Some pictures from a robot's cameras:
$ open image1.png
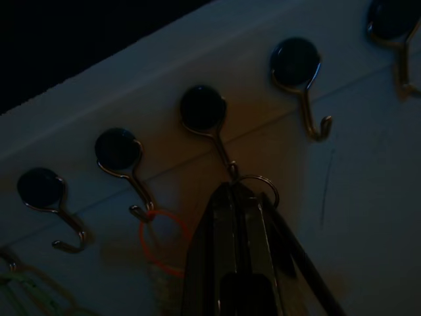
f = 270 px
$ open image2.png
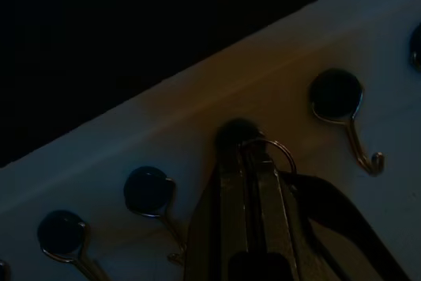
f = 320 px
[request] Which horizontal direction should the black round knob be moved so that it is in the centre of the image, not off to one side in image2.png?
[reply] right
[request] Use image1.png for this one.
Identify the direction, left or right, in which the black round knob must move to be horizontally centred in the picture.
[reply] right
